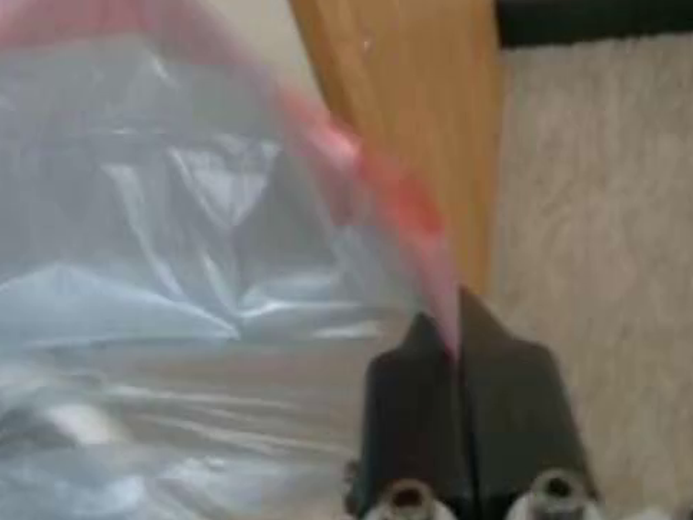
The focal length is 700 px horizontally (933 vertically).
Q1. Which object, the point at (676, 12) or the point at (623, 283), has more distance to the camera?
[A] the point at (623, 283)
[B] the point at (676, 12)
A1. [B] the point at (676, 12)

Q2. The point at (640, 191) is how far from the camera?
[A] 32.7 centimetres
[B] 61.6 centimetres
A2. [B] 61.6 centimetres

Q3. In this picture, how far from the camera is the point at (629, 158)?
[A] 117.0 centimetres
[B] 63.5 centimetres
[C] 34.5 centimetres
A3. [B] 63.5 centimetres

